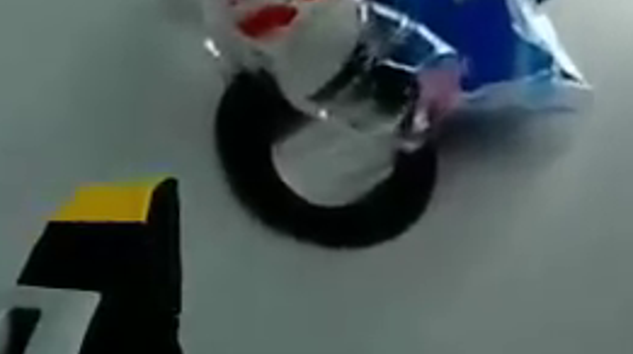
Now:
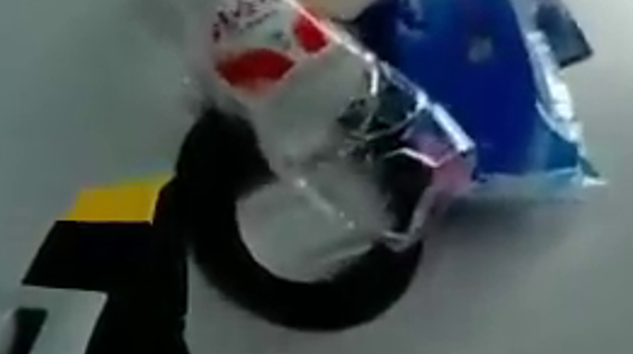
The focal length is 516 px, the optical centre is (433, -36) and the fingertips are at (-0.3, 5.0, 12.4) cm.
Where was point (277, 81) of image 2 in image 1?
[288, 27]
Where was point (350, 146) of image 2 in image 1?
[358, 77]
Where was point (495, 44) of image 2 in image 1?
out of view
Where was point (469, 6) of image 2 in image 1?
out of view
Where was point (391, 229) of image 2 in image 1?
[402, 138]
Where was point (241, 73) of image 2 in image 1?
[259, 26]
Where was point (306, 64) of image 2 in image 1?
[309, 10]
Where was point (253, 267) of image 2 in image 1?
[293, 200]
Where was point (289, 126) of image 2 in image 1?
[305, 68]
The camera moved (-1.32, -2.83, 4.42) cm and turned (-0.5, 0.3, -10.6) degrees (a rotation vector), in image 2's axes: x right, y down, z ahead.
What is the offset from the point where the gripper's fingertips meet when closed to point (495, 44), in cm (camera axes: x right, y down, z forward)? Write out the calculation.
Match in image 1: out of view, so can't triangulate
Depth by eye ~ 26.6 cm
Right of the camera = (x - centre x) * depth / focal length = (495 - 433) * 26.6 / 516 = 3.2 cm
Down from the camera = (y - centre y) * depth / focal length = (44 - (-36)) * 26.6 / 516 = 4.1 cm
Offset = (right, down, depth) - fingertips = (3.2, 4.1, 26.6) - (-0.3, 5.0, 12.4) = (3.5, -0.9, 14.2) cm
Is that point where the fingertips would close? no
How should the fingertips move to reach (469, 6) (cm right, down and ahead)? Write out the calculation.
Match in image 1: out of view, so can't triangulate
Depth by eye ~ 28.0 cm
Right of the camera = (x - centre x) * depth / focal length = (469 - 433) * 28.0 / 516 = 2.0 cm
Down from the camera = (y - centre y) * depth / focal length = (6 - (-36)) * 28.0 / 516 = 2.3 cm
Offset = (right, down, depth) - fingertips = (2.0, 2.3, 28.0) - (-0.3, 5.0, 12.4) = (2.3, -2.7, 15.6) cm
Is that point where the fingertips would close? no
